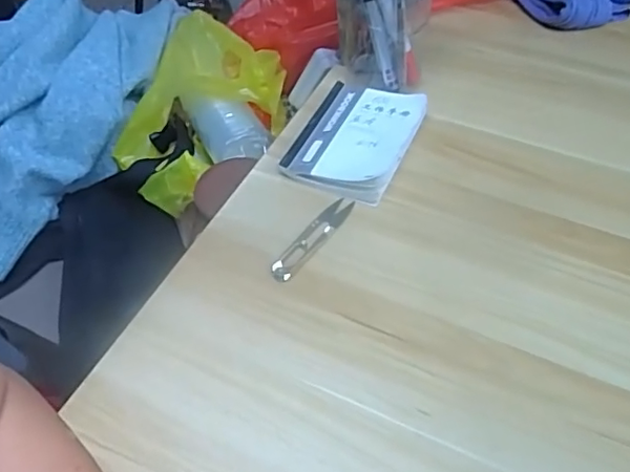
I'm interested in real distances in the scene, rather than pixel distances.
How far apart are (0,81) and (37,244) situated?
0.627ft

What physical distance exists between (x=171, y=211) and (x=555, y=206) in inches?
16.05

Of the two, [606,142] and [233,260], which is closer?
[233,260]

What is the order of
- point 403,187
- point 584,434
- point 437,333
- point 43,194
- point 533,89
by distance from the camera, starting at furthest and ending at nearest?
point 43,194
point 533,89
point 403,187
point 437,333
point 584,434

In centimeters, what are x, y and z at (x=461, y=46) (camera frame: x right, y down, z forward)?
(16.6, -21.5, 66.8)

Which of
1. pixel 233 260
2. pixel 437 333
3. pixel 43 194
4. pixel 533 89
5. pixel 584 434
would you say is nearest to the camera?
pixel 584 434

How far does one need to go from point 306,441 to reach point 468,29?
0.51 m

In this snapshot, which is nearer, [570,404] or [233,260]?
[570,404]

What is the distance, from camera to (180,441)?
39.3 centimetres

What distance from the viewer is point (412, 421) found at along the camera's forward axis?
0.40 m

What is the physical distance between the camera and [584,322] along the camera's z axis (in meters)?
0.44

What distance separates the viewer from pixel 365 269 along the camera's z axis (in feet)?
1.56

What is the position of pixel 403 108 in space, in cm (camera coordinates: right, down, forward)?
(8.7, -12.5, 57.4)

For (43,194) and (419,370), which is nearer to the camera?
(419,370)

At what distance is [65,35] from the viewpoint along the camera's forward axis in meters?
0.69

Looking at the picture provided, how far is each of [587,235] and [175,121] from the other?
0.48 meters

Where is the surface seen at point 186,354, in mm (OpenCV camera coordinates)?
(-95, 87, 432)

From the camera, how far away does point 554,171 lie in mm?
542

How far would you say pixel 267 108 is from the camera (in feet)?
2.32

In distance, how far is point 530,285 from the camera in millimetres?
462

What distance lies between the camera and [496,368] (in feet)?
1.39

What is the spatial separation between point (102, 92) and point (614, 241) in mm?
557

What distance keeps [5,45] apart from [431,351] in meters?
0.59
